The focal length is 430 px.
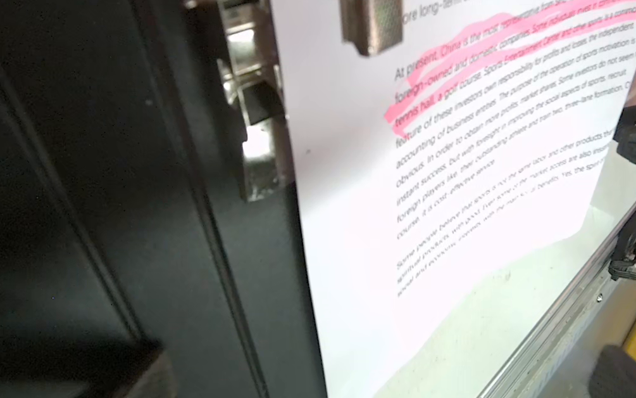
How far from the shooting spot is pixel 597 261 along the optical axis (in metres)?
0.37

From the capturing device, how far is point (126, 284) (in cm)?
9.1

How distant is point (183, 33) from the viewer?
0.240 feet

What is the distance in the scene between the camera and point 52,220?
0.251ft

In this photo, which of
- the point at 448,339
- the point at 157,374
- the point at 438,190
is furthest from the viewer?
the point at 448,339

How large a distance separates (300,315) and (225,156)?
0.187 feet

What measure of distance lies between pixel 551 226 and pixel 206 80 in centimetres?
22.6

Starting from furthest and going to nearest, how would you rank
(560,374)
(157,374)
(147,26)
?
(560,374), (157,374), (147,26)

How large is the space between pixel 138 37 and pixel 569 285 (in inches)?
14.51

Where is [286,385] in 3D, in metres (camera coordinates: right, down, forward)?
(-0.008, 0.052, 0.140)

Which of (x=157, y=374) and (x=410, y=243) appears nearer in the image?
(x=157, y=374)

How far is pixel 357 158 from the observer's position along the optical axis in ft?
0.37

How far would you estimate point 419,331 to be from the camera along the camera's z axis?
18.5cm

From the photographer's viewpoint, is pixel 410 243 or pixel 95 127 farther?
pixel 410 243

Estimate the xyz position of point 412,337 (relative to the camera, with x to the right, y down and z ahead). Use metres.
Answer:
(0.041, 0.053, 0.183)

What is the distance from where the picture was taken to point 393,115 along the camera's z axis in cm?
11.3

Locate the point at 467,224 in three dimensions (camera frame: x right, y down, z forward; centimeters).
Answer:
(6.2, 0.9, 16.9)

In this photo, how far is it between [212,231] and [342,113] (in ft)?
0.13

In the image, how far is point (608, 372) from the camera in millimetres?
86

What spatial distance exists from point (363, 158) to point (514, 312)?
20.8cm

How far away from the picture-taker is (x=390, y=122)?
0.372 feet

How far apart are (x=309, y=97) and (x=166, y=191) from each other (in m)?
0.03

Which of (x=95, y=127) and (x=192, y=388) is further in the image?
(x=192, y=388)
